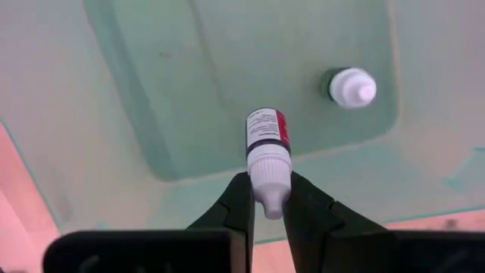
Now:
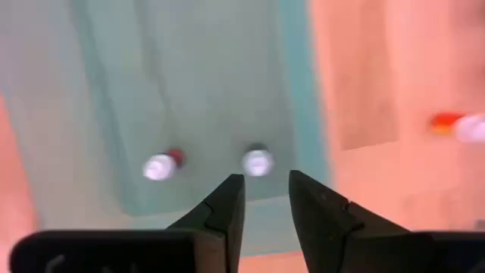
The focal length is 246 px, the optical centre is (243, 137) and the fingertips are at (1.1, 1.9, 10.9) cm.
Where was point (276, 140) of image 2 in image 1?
[367, 61]
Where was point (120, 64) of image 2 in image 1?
out of view
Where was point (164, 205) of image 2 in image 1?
[207, 165]
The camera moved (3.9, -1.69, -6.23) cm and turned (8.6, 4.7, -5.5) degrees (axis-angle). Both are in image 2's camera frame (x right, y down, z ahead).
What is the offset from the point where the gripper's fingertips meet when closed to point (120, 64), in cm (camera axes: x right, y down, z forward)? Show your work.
Match in image 1: out of view, so can't triangulate
Depth by eye ≈ 20.2 cm
Right of the camera = (x − centre x) × depth ÷ focal length = (120 − 243) × 20.2 ÷ 246 = -10.1 cm
Down from the camera = (y − centre y) × depth ÷ focal length = (64 − 137) × 20.2 ÷ 246 = -6.0 cm
From the fingertips = (right, down, depth) − fingertips = (-10.1, -6.0, 20.2) − (1.1, 1.9, 10.9) = (-11.2, -7.9, 9.3) cm
Would the fingertips close on that exact spot? no
